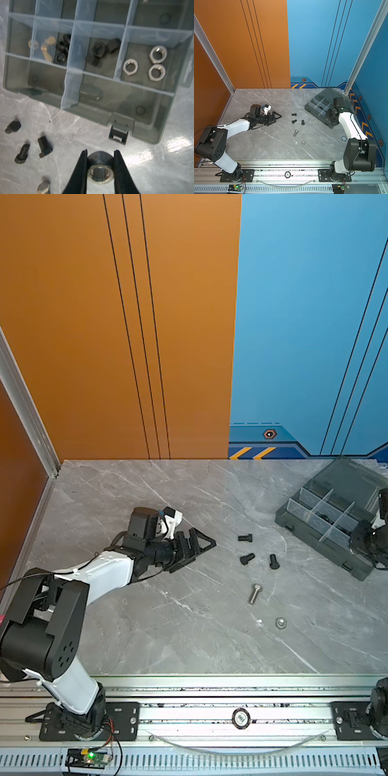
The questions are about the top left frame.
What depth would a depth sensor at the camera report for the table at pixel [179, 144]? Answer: ~0.174 metres
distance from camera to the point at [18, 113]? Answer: ~0.292 metres
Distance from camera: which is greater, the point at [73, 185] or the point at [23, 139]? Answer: the point at [23, 139]
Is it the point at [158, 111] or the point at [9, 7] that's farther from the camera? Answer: the point at [9, 7]
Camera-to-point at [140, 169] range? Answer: ~0.200 metres
